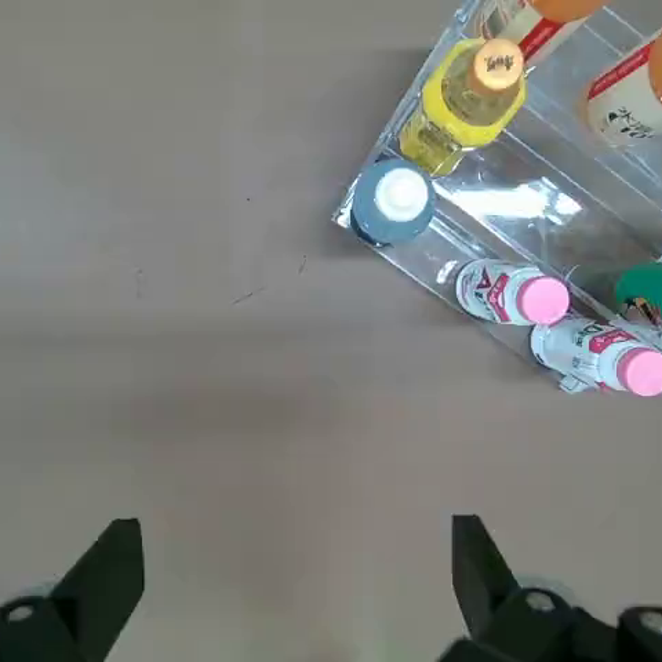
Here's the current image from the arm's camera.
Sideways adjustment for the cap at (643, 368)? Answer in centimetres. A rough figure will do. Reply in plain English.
Seen from the wrist camera, the cap at (643, 368) is offset from the fingertips by 27 cm right.
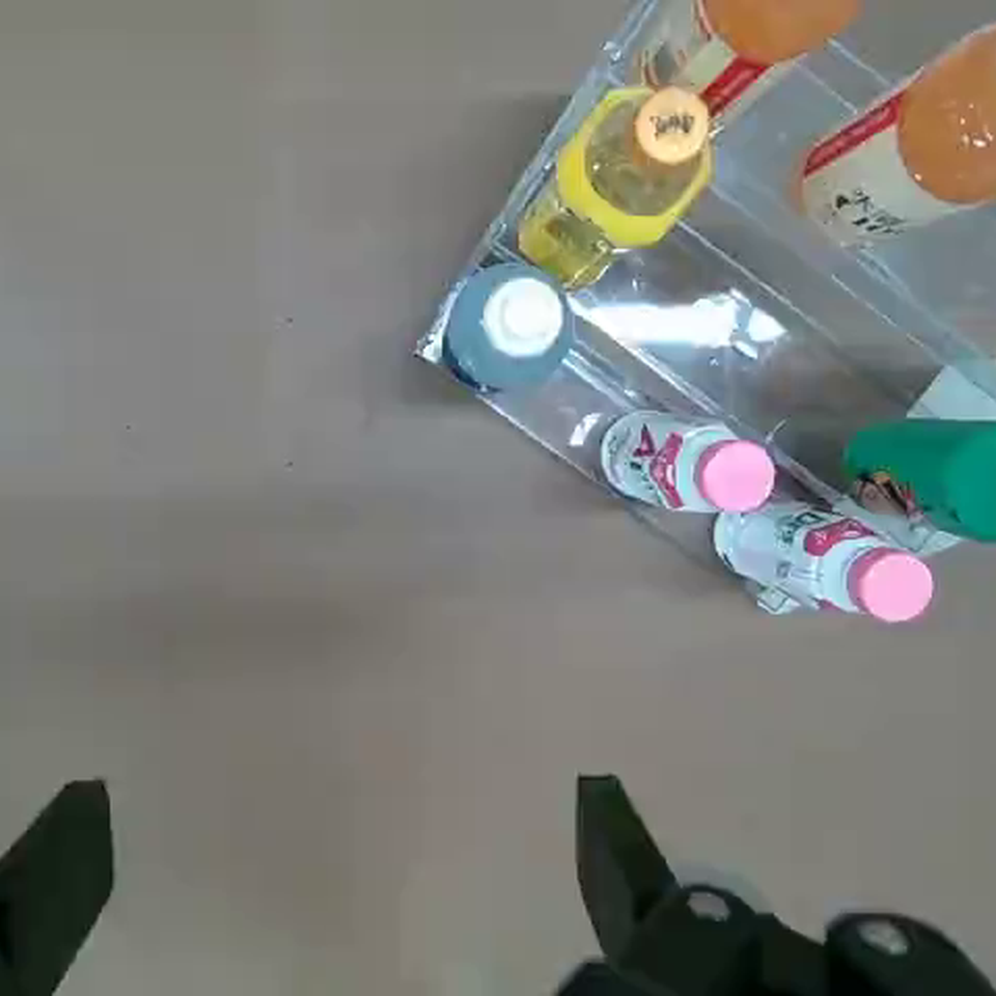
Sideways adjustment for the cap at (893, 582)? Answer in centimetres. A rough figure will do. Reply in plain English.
Seen from the wrist camera, the cap at (893, 582) is offset from the fingertips by 28 cm right.
